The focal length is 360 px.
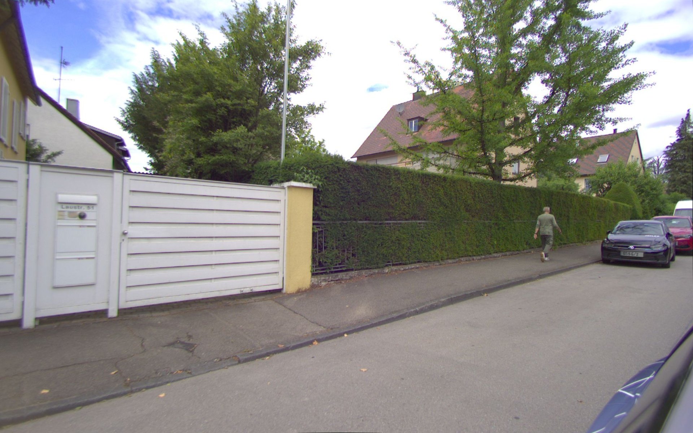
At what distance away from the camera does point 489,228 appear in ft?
37.2

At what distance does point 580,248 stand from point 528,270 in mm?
7561

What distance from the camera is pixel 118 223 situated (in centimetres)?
488

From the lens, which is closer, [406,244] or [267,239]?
[267,239]

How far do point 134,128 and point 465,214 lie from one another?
51.3 ft

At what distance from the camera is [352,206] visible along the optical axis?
757 cm

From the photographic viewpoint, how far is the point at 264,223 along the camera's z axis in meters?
6.40

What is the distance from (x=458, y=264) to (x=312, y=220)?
470cm

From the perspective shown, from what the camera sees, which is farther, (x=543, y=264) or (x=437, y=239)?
(x=543, y=264)

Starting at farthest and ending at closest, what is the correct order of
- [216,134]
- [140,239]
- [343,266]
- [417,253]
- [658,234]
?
[658,234], [417,253], [216,134], [343,266], [140,239]

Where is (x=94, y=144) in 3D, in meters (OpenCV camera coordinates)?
(-17.14, -4.50, 24.81)

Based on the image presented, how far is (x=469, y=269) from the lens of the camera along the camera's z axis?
29.2 ft

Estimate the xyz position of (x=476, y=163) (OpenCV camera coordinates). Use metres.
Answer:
(6.08, -2.13, 16.21)

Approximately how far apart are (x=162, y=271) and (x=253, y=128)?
397 cm

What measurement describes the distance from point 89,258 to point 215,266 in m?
1.69

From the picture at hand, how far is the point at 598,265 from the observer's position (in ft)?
35.9

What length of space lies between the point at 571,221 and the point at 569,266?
23.4 ft

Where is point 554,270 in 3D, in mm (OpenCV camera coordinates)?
(5646, 1486, 9497)

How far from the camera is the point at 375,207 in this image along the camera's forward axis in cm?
799

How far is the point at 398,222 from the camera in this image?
861 cm

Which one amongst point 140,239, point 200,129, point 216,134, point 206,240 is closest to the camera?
point 140,239

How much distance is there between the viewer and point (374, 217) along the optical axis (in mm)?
8036

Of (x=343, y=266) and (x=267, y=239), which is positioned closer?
(x=267, y=239)
